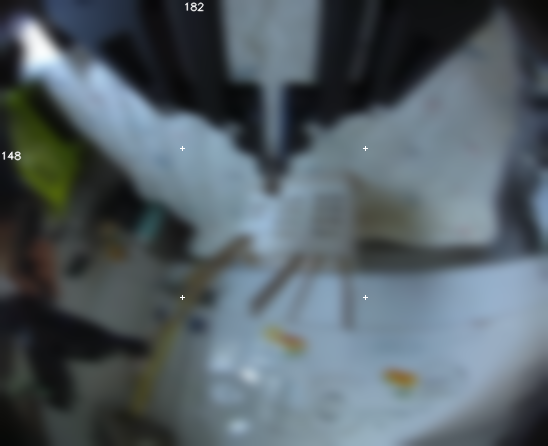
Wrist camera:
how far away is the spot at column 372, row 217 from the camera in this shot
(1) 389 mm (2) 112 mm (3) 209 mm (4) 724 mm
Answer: (1)
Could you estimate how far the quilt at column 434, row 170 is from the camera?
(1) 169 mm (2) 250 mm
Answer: (2)
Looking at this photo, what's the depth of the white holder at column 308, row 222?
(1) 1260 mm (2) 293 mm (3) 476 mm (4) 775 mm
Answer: (2)
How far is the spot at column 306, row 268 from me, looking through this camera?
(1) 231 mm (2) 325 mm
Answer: (2)
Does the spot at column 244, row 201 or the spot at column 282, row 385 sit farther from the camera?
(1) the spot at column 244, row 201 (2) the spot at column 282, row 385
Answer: (1)
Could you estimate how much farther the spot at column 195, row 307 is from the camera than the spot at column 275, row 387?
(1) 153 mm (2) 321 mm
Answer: (1)
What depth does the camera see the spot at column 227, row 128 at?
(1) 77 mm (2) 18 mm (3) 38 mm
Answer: (1)
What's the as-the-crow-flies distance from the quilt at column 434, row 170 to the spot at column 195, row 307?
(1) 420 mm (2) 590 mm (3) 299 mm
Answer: (2)
